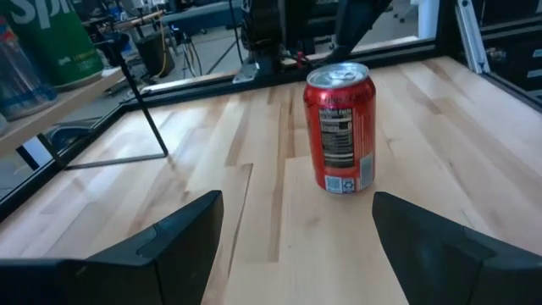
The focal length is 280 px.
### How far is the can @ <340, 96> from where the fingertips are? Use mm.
roughly 138 millimeters

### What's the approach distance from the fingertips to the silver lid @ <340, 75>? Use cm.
roughly 15 centimeters

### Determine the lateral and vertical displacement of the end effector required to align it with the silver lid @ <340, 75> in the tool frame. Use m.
0.05 meters right, 0.04 meters up

